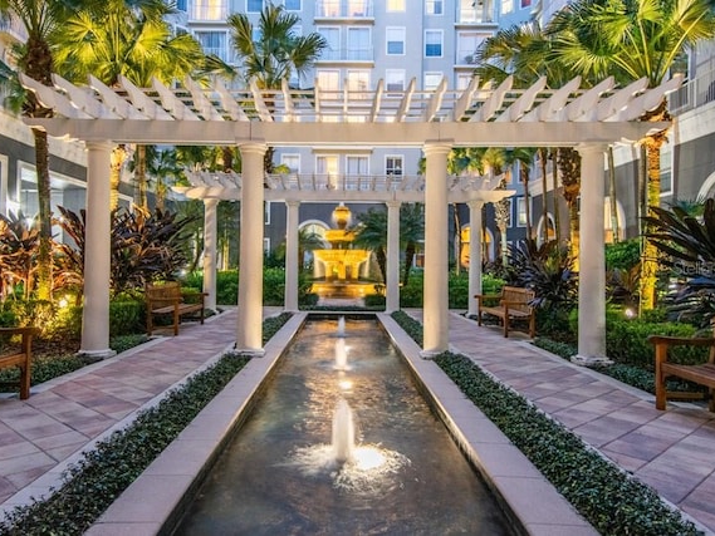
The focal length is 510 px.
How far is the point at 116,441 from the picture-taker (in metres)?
3.64

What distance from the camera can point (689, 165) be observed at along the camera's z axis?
14.5 m

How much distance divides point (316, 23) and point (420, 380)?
28365mm

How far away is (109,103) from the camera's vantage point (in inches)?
252

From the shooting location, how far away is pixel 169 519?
107 inches

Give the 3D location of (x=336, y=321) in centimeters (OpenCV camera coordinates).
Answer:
(-56, 141, 1342)

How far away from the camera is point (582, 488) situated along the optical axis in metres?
2.95

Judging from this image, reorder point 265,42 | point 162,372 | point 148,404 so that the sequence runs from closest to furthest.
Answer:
point 148,404, point 162,372, point 265,42

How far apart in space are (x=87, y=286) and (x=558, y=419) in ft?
20.6

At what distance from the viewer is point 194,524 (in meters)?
2.90

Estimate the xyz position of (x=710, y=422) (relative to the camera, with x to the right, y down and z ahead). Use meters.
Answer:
(3.06, 1.34, 4.54)

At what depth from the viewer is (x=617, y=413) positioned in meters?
4.76

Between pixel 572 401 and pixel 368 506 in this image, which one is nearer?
pixel 368 506

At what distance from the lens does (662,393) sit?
486 centimetres

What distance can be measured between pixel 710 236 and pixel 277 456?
5.19 metres

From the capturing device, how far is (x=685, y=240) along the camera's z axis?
5.93m

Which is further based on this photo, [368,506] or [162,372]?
[162,372]

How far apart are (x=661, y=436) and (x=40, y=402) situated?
5.48m

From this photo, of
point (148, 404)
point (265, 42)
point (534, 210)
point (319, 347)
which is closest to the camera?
point (148, 404)

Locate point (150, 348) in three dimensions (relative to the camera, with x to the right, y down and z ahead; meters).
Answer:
(-3.29, 1.28, 8.08)

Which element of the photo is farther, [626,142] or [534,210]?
[534,210]

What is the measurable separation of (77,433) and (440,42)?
31526mm

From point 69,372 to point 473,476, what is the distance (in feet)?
16.4
